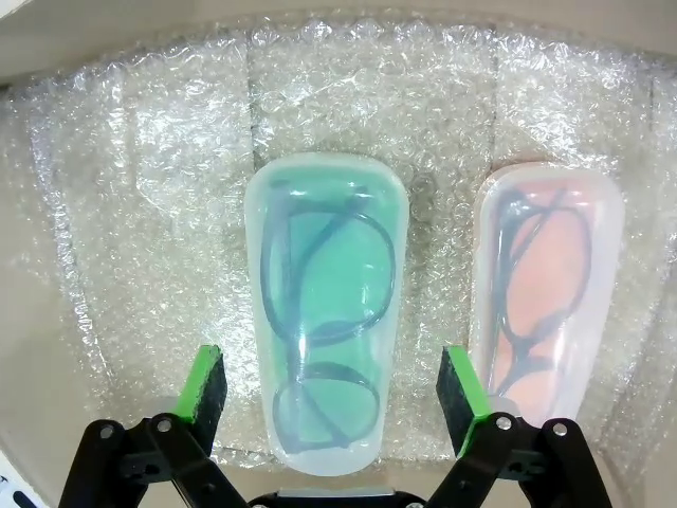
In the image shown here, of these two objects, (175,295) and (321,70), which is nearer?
(321,70)

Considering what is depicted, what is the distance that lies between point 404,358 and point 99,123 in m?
0.187

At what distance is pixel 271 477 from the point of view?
0.689ft

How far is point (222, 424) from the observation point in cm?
21.5

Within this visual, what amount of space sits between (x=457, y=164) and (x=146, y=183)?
0.454ft

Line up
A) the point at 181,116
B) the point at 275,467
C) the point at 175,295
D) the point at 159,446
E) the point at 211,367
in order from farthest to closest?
the point at 275,467, the point at 175,295, the point at 181,116, the point at 211,367, the point at 159,446

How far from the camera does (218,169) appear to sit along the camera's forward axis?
155 millimetres

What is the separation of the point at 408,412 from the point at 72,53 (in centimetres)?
24.6

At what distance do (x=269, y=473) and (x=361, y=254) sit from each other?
16.3 centimetres

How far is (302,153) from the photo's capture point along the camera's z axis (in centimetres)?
15.0

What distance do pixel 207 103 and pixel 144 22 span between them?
1.77 inches

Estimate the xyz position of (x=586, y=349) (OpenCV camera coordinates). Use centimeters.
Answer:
(12.0, 4.3, 15.5)

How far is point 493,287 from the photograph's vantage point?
14.6cm

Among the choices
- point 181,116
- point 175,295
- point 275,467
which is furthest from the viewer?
point 275,467

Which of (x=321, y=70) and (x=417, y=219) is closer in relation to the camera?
(x=321, y=70)

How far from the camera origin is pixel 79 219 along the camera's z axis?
0.167 m

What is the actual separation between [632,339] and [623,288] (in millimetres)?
37

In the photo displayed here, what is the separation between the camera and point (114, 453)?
77 mm

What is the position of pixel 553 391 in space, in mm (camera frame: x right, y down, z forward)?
(105, 64, 159)

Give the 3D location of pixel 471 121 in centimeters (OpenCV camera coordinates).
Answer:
(5.3, -5.6, 13.9)

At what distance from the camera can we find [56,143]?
0.480ft

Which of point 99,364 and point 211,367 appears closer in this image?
point 211,367

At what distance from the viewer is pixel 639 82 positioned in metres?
0.118
